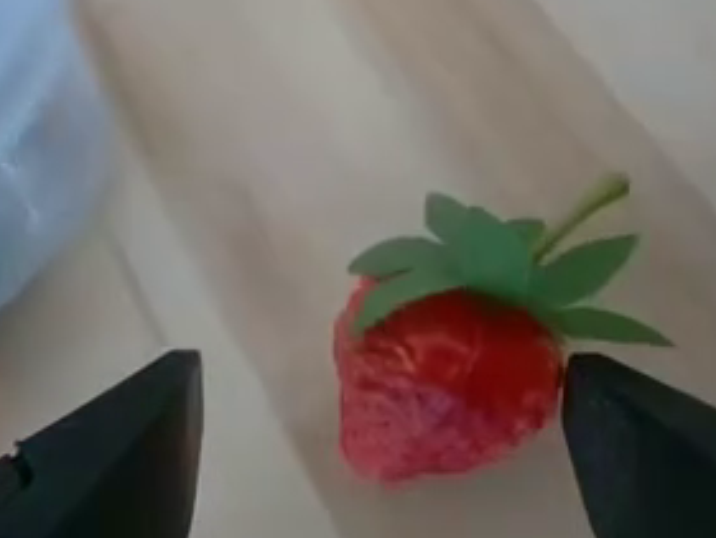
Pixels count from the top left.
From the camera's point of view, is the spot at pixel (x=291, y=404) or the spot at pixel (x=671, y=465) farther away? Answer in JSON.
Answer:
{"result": "spot at pixel (x=291, y=404)"}
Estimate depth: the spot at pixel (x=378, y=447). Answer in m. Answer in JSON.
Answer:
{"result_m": 0.120}
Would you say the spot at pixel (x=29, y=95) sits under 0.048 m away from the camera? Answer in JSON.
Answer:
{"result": false}
